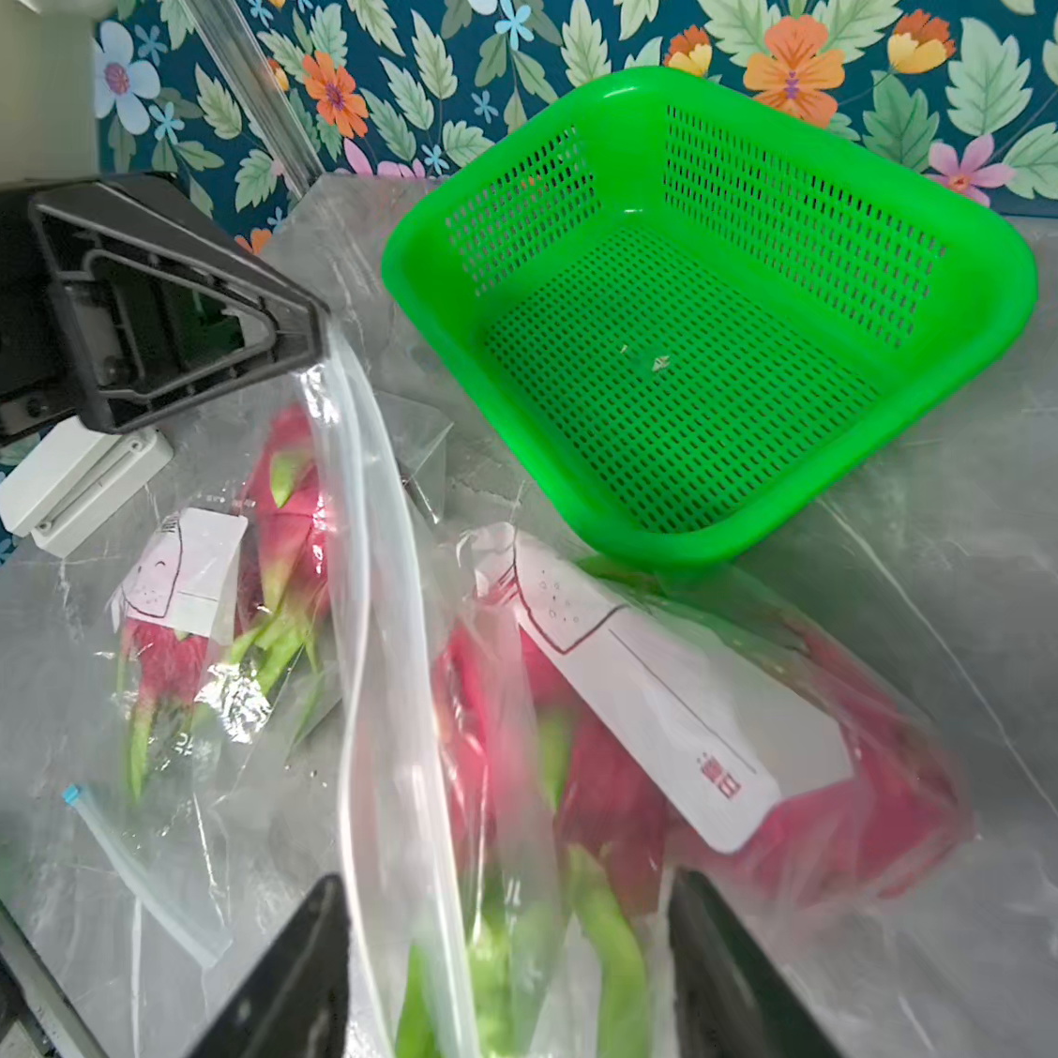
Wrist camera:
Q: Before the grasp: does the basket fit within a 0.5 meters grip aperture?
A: Yes
